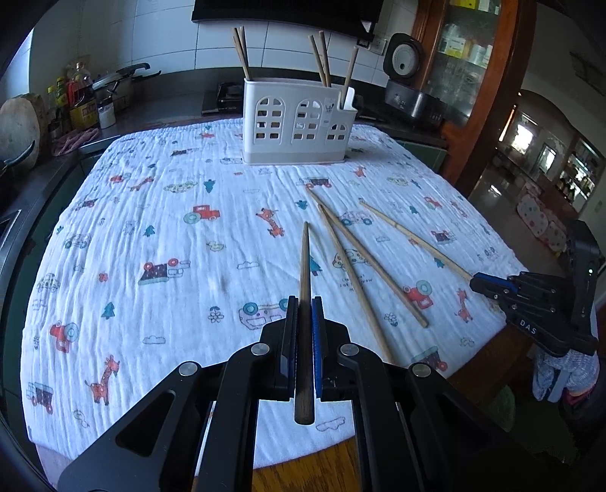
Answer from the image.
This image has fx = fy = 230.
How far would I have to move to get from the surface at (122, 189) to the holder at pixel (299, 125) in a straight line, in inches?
Somewhere around 12.1 in.
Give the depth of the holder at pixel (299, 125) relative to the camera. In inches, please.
It's 13.4 in away.
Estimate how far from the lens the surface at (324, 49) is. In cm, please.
The depth is 24.7 cm.
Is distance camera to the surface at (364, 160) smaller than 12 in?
no
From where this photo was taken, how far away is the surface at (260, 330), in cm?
The surface at (260, 330) sits about 18.2 cm away.
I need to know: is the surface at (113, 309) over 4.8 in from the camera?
yes
